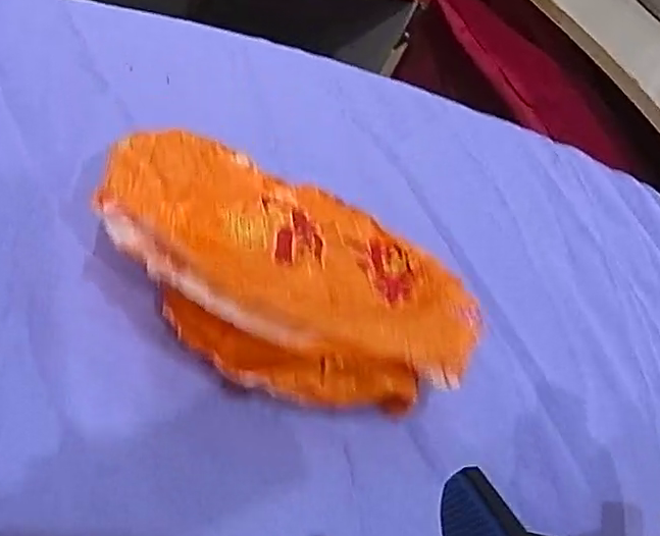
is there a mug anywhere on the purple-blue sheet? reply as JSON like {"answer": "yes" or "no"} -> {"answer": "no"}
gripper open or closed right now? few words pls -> can't tell from this view
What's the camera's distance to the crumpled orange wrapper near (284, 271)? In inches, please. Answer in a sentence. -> It's 7.6 inches away.
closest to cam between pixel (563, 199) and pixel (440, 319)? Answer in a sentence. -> Pixel (440, 319) sits closer.
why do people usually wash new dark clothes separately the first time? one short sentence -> Loose dye can bleed out and stain other clothes.
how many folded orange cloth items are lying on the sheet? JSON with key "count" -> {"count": 1}
